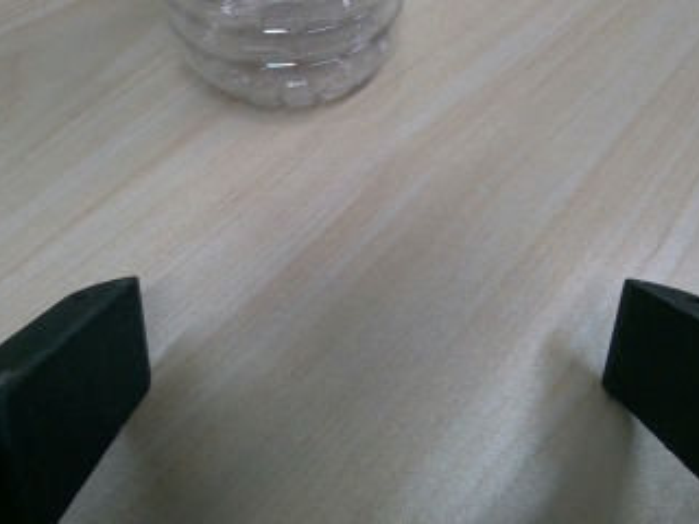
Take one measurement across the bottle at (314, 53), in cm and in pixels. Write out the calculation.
Physical size ≈ 5.5 cm
Endpoints: (186, 53), (385, 53)
Size in the image = 385 - 186 = 199 px
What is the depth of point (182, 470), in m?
0.091
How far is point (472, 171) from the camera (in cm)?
12.2
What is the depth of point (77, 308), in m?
0.070
